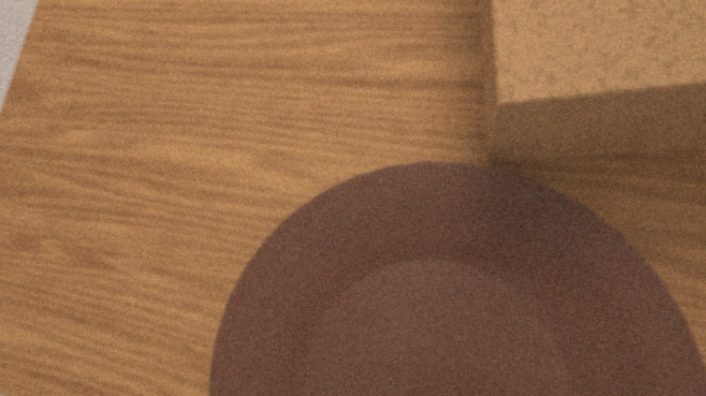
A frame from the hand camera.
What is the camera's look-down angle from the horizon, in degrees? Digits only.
70

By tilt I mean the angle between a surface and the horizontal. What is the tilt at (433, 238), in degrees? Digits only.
22

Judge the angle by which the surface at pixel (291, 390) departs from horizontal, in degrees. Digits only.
22

